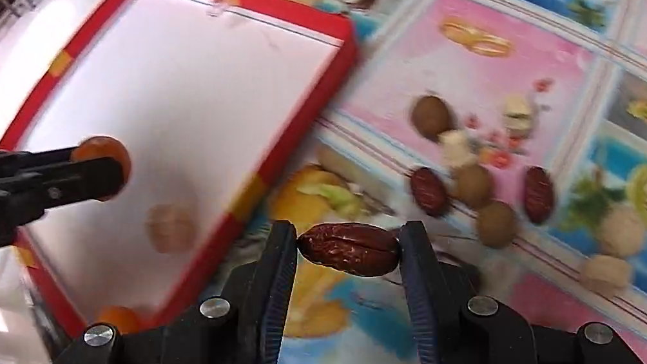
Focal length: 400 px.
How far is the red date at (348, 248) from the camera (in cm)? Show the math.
Physical size ~ 1.6 cm
Endpoints: (344, 272), (354, 222)
Size in pixels = sqrt((354 - 344)**2 + (272 - 222)**2) = 51 px
Depth = focal length * physical size / size in pixels = 400 * 1.6 / 51 = 12.5 cm
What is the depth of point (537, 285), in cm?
16.7
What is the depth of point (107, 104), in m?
0.28
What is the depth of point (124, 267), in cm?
21.3
